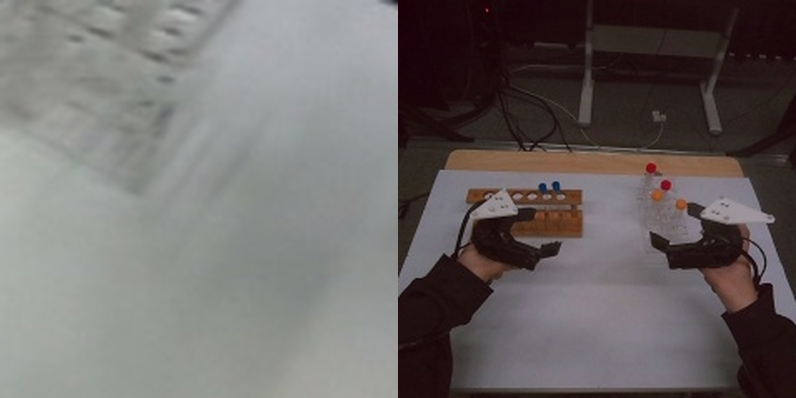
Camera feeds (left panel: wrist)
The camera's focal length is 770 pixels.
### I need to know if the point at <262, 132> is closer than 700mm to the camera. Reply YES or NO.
YES

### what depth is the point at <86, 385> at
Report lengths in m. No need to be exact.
0.27

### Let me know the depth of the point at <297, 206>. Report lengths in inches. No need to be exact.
15

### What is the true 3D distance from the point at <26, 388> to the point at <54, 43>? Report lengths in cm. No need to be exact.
15

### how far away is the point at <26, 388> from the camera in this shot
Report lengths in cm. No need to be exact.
26

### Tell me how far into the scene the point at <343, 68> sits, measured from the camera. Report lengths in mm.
487

